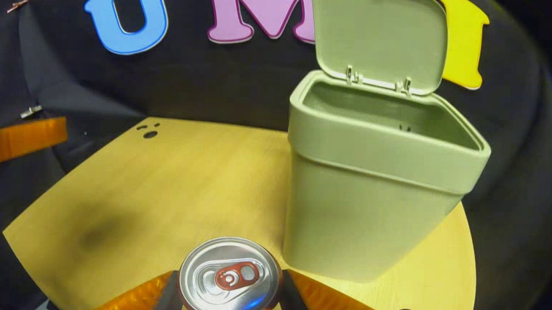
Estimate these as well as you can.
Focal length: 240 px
> 200 millimeters: is the silver-topped red pop can at [229, 280] farther than that from the camera?
no
> distance the silver-topped red pop can at [229, 280] and the pale green plastic bin at [379, 183]
151 millimeters
> How much distance separates the camera from point [152, 180]?
498 millimeters
> How far from the camera would you say the pale green plastic bin at [379, 183] is?
190 millimeters
